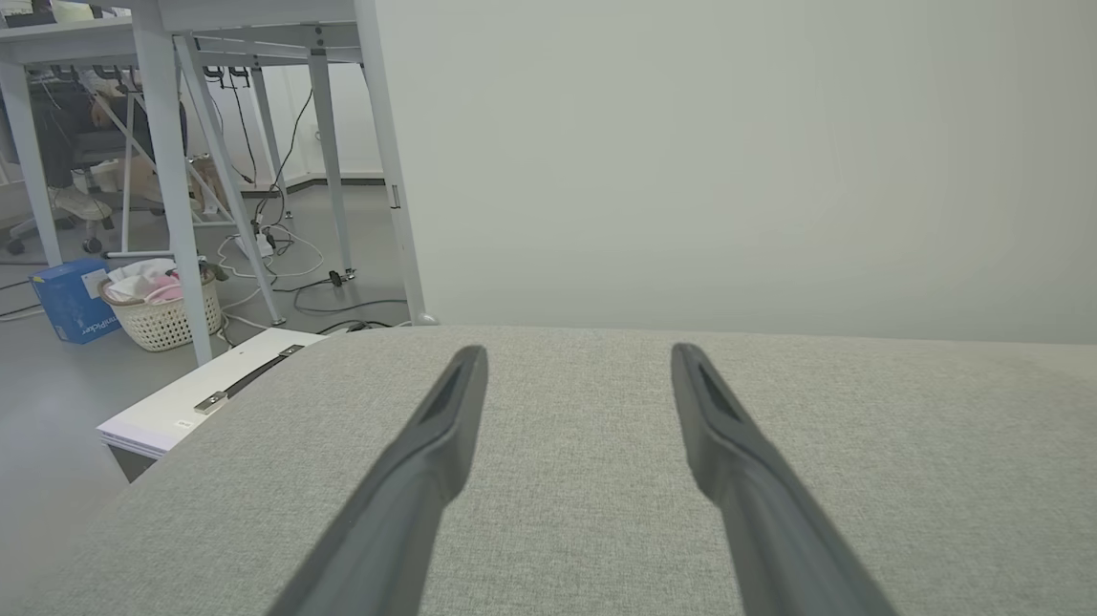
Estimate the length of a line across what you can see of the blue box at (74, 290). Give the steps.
Physical span ≈ 22.5 cm
Endpoints: (64, 264), (93, 339)
Apparent span = √((93 - 64)² + (339 - 264)²) = 80 px
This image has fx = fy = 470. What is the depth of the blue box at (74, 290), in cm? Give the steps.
Distance from the camera = focal length × physical span / apparent span = 470 × 22.5 / 80 = 132.2 cm
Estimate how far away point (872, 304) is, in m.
0.645
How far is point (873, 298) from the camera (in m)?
0.641
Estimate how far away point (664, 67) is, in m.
0.553
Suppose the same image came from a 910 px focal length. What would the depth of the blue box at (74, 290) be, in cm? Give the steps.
Distance from the camera = focal length × physical span / apparent span = 910 × 22.5 / 80 = 255.9 cm
